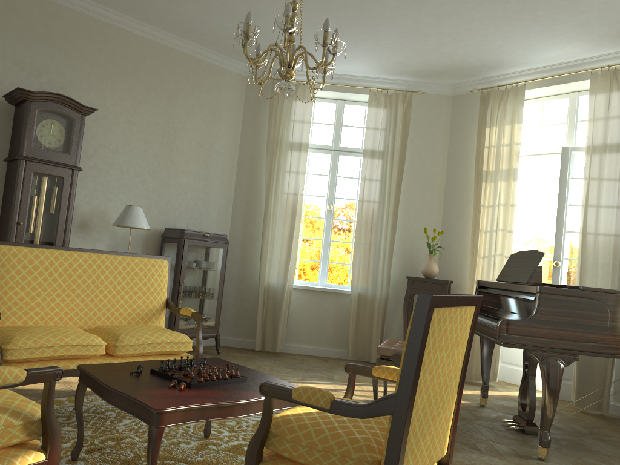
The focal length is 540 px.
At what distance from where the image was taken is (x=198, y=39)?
20.5 feet

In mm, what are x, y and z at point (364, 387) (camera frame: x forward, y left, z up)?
(5264, -537, -1517)

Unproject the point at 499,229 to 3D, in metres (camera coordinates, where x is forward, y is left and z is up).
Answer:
(6.11, -2.15, 0.04)

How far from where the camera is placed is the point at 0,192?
5102mm

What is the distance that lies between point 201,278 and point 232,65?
276 centimetres

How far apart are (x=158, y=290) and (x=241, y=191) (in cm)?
296

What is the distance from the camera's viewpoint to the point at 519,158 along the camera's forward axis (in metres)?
6.00

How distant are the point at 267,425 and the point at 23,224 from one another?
382cm

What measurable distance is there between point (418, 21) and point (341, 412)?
4462mm

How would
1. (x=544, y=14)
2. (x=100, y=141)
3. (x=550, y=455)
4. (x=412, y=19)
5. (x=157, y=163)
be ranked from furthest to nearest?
(x=157, y=163) → (x=100, y=141) → (x=412, y=19) → (x=544, y=14) → (x=550, y=455)

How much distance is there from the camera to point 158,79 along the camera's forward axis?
6.18 m

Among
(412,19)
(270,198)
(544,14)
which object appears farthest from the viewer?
(270,198)

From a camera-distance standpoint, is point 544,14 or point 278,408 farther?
point 544,14

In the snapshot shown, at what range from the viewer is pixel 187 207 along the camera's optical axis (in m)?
6.48

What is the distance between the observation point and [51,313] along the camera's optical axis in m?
3.60

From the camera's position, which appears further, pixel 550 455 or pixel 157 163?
pixel 157 163

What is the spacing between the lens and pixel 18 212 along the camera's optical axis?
4770 mm

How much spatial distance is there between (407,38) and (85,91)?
342 centimetres

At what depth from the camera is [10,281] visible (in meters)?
3.44

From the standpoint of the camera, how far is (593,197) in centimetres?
535

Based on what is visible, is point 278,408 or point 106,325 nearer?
point 278,408

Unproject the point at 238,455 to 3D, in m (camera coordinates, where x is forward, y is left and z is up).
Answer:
(3.10, 0.41, -1.29)

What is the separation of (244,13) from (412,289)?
359 cm
